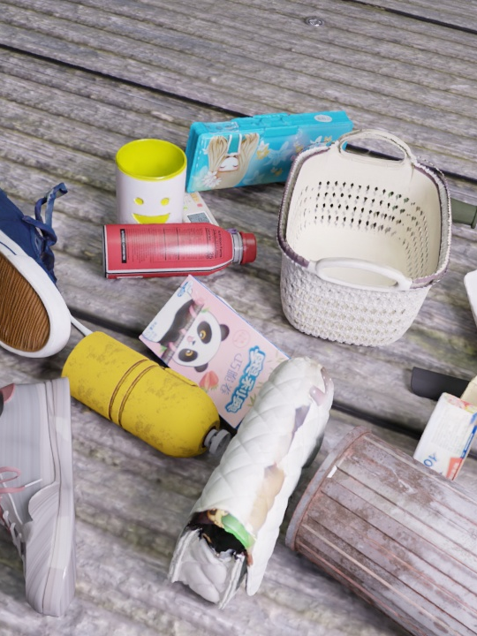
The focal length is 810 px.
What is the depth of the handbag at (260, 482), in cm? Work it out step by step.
Edge pixels: (314, 360), (200, 597)
True size ≈ 21.9 cm
Size in pixels = sqrt((314 - 200)^2 + (597 - 360)^2) = 263 px
Distance from the camera = focal length * true size / size in pixels = 810 * 21.9 / 263 = 67.4 cm
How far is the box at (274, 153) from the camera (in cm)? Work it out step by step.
Edge pixels: (185, 147), (353, 128)
True size ≈ 21.9 cm
Size in pixels = sqrt((353 - 185)^2 + (147 - 128)^2) = 169 px
Distance from the camera = focal length * true size / size in pixels = 810 * 21.9 / 169 = 105.0 cm
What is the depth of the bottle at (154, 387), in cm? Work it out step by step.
Edge pixels: (70, 353), (220, 443)
True size ≈ 16.6 cm
Size in pixels = sqrt((220 - 70)^2 + (443 - 353)^2) = 175 px
Distance from the camera = focal length * true size / size in pixels = 810 * 16.6 / 175 = 76.8 cm
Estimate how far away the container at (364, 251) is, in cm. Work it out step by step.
Edge pixels: (371, 128), (371, 347)
True size ≈ 24.6 cm
Size in pixels = 347 - 128 = 219 px
Distance from the camera = focal length * true size / size in pixels = 810 * 24.6 / 219 = 91.0 cm
